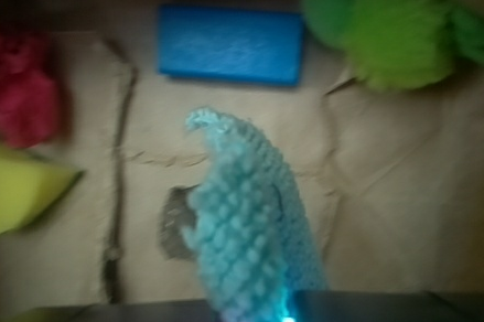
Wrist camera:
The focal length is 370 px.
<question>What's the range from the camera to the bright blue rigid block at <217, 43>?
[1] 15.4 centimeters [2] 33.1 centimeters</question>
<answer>1</answer>
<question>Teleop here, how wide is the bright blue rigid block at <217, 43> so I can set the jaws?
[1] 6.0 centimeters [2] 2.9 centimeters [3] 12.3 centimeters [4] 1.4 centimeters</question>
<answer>2</answer>
